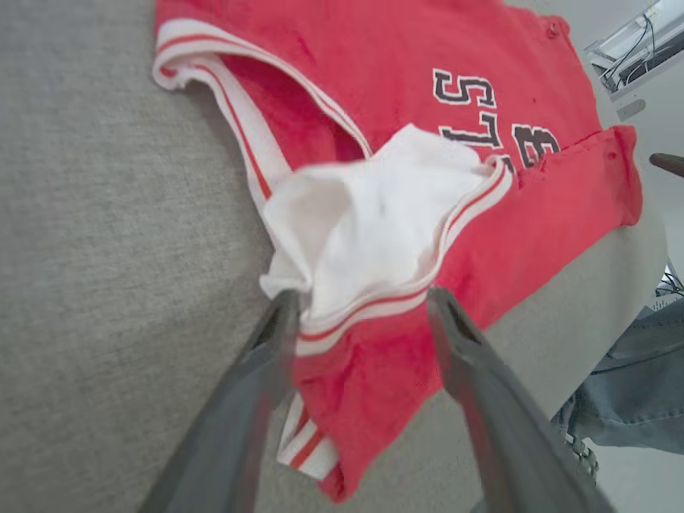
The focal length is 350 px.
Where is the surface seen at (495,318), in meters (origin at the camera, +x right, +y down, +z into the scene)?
(0.092, 0.037, 0.200)

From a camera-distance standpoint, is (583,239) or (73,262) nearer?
(73,262)

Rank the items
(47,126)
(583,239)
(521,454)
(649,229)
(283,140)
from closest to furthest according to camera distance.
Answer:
(521,454) < (47,126) < (283,140) < (583,239) < (649,229)

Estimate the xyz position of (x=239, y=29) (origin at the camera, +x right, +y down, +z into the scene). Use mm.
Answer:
(-43, -95, 151)

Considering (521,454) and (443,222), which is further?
(443,222)

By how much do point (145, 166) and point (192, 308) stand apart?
0.05 metres

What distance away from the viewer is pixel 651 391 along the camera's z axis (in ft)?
1.81

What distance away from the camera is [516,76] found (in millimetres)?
286

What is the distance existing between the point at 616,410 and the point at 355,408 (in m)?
0.72

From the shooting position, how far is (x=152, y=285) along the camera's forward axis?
11.6 cm

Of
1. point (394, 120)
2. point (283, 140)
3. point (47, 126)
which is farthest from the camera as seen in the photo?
point (394, 120)

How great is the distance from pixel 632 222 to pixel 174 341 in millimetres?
450

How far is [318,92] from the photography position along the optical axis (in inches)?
5.95

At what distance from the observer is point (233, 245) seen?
0.13 meters

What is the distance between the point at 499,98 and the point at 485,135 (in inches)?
1.92

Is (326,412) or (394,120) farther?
(394,120)

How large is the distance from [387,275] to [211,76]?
0.10m

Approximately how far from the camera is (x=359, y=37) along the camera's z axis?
19.5cm

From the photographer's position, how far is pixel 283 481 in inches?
4.85

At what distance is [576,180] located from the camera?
0.28 meters

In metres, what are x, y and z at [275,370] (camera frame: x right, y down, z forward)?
(-0.016, 0.027, 0.082)

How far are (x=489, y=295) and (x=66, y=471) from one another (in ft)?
0.63

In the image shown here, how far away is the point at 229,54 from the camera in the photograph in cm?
14.3
